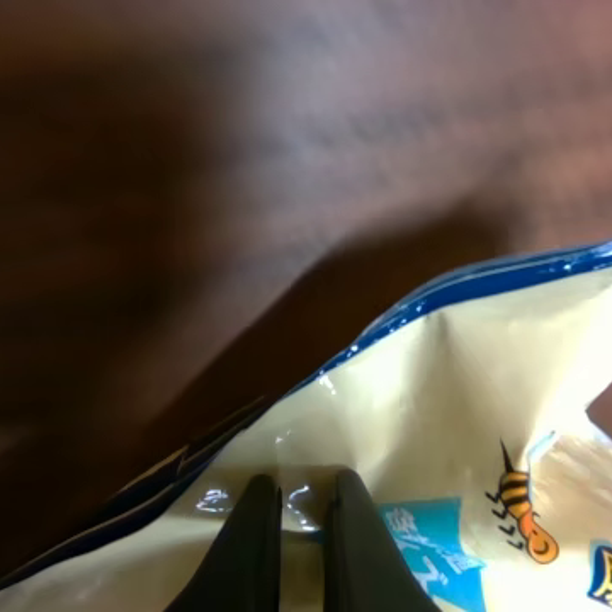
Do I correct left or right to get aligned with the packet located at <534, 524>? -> Right
